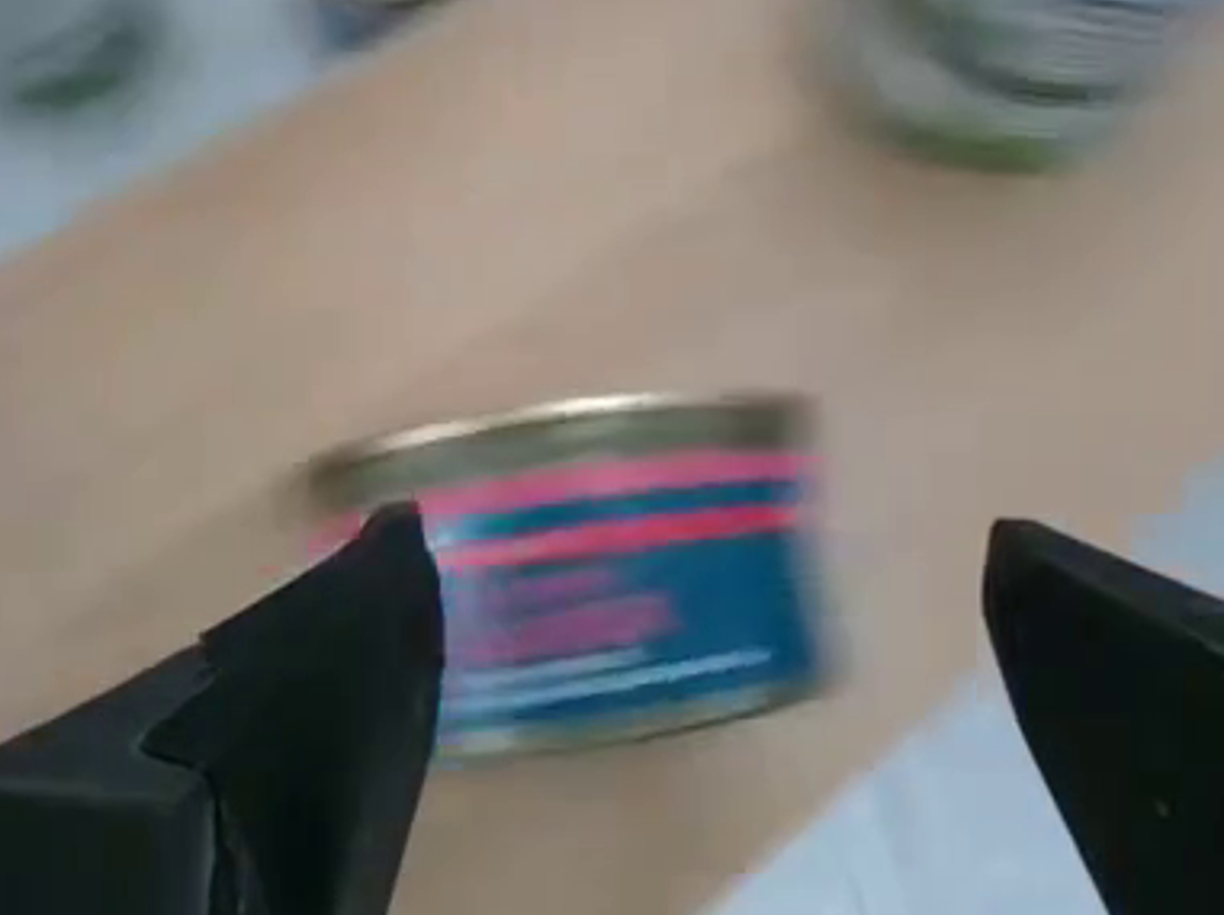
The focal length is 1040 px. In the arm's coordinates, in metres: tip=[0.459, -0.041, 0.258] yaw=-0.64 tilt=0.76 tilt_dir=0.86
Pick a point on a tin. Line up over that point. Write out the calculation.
Tin: at (612, 611)
Spot straight below the gripper: (673, 645)
Gap right in the picture ≈ -0.010 m
Gap up in the picture ≈ 0.005 m
Picture right, in the arm's axes = (cos(yaw), sin(yaw)) = (cos(-0.64), sin(-0.64)) = (0.802, -0.597)
Picture up, in the arm's axes = (-sin(yaw), cos(yaw)) = (0.597, 0.802)
Move = gap right × picture right + gap up × picture up = -0.010 × (0.802, -0.597) + 0.005 × (0.597, 0.802) = (-0.005, 0.010) m
Goal = tip + move = (0.459, -0.041) + (-0.005, 0.010) = (0.454, -0.031) m
Distance to move = √((-0.005)² + 0.010²) = 0.011 m
Already lined up (within 0.02 m)? 0.011 < 0.02, so yes
